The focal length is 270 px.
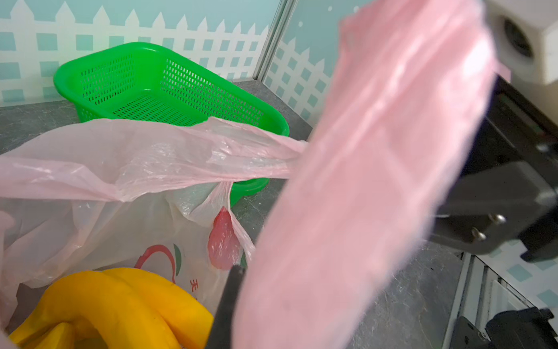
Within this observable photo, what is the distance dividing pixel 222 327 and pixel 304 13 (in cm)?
86.5

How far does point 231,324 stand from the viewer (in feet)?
0.236

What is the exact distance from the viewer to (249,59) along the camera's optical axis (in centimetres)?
85.3

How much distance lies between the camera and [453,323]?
0.528 meters

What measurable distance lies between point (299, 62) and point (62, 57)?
62.6 centimetres

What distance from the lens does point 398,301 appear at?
1.660 ft

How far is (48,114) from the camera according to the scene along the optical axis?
42.5 centimetres

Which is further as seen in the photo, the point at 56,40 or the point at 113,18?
the point at 113,18

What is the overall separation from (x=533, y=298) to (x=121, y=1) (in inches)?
40.42

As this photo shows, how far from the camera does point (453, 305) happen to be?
55.7 cm

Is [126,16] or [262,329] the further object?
[126,16]

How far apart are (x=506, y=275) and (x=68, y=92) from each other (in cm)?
92.4

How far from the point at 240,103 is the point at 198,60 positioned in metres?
0.238

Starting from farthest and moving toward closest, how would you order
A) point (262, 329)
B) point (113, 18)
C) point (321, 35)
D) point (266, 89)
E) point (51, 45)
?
1. point (266, 89)
2. point (321, 35)
3. point (113, 18)
4. point (51, 45)
5. point (262, 329)

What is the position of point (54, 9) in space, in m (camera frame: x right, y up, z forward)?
(-0.384, 0.265, 0.393)

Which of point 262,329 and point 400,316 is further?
point 400,316

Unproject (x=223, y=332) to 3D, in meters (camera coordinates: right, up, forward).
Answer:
(-0.014, -0.036, 0.070)

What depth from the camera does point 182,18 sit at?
0.583m

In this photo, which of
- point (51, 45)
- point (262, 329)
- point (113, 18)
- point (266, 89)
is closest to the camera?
point (262, 329)

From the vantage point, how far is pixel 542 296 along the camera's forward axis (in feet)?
2.161

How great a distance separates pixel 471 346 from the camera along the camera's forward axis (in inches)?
19.52

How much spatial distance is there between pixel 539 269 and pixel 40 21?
1056mm

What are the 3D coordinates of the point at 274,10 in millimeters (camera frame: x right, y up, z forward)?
(-15, 475, 787)
